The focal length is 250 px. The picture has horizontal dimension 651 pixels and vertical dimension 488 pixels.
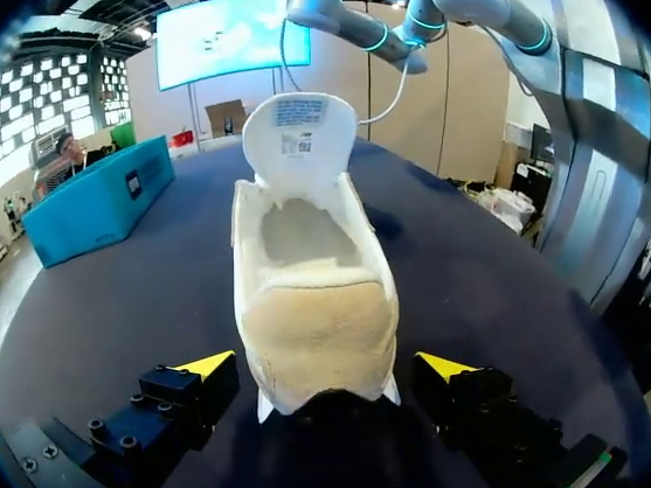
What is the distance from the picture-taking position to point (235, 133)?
5.141ft

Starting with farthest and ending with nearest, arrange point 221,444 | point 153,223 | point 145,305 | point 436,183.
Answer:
1. point 436,183
2. point 153,223
3. point 145,305
4. point 221,444

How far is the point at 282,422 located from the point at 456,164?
2821mm

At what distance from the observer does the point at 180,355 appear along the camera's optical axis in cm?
16.8

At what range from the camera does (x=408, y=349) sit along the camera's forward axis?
0.569 feet

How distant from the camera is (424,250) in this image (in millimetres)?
279

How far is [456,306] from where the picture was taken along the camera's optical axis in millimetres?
206

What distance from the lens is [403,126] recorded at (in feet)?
6.75

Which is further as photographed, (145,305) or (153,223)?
(153,223)

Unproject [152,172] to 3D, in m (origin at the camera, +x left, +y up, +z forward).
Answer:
(0.410, 0.180, 0.467)

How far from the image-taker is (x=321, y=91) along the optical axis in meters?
1.78

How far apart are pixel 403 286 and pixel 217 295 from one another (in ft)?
0.61

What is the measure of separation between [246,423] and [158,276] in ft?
0.71

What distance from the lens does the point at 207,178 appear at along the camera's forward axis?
21.76 inches

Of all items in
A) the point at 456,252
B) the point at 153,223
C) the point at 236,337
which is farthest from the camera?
the point at 153,223

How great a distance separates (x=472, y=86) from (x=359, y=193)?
2528 mm

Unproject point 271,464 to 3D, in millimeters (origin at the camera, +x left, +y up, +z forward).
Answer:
(34, -134, 104)

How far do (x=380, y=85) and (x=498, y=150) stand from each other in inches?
63.81

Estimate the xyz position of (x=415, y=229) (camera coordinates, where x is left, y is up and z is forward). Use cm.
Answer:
(-12.1, 2.1, 31.9)

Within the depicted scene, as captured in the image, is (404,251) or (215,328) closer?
(215,328)

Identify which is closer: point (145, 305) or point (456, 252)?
point (145, 305)

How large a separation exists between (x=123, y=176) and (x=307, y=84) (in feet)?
6.04

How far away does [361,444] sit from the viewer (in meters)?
0.12
